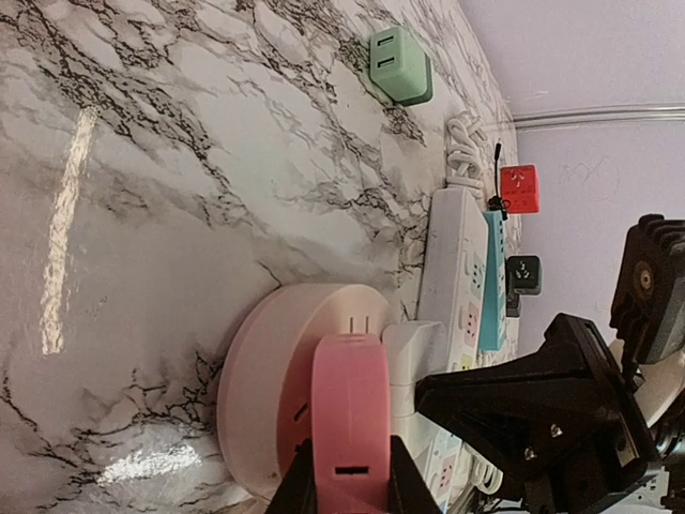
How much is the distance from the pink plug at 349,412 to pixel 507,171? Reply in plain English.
Measured in 3D, the distance from the pink plug at 349,412 to pixel 507,171 is 57.3 centimetres.

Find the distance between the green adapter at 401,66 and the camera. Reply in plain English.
From the look of it, the green adapter at 401,66 is 19.7 centimetres from the camera.

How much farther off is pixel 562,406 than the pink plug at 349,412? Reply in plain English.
From the viewpoint, pixel 562,406 is farther than the pink plug at 349,412 by approximately 5.2 centimetres.

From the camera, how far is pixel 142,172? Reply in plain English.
From the look of it, pixel 142,172 is 9.9 centimetres from the camera.

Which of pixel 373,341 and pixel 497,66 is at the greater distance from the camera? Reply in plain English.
As for pixel 373,341 and pixel 497,66, the farther away is pixel 497,66.

